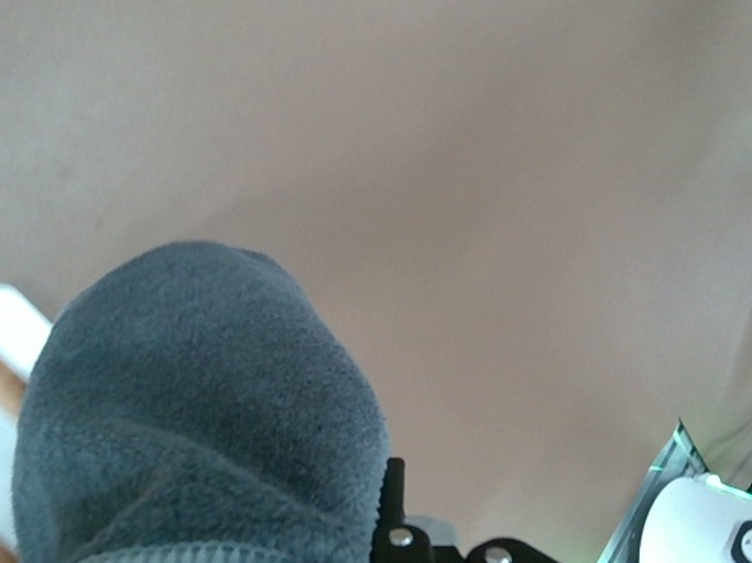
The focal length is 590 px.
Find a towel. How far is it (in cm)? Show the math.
Position in the image: (204, 437)
Edge pixels: (18, 423), (383, 472)
Apparent size = sqrt((383 - 18)^2 + (472 - 423)^2) = 368 px
Actual size ≈ 8.1 cm
Depth = focal length * actual size / apparent size = 590 * 8.1 / 368 = 13.0 cm
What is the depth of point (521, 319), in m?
0.53
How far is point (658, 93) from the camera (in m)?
0.66
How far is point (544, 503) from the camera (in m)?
0.54
